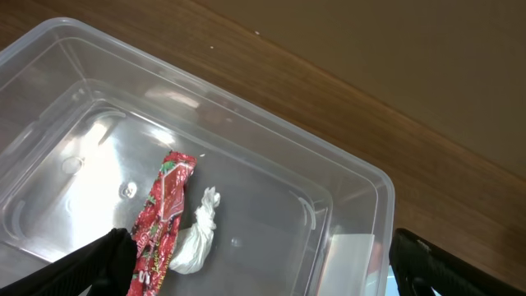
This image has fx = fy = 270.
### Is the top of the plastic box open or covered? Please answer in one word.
Open

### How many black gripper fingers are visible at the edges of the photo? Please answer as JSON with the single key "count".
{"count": 2}

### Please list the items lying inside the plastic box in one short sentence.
The box holds a long red patterned item and a crumpled white item.

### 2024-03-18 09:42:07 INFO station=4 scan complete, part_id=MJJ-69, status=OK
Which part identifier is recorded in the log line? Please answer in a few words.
The identifier is MJJ-69.

### For a straight-on approach to the white label @ x=349, y=255, what lateral and vertical repositioning does the gripper need first?
Approximately 77mm to the right and 119mm down.

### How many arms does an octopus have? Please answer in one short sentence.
An octopus has eight arms.

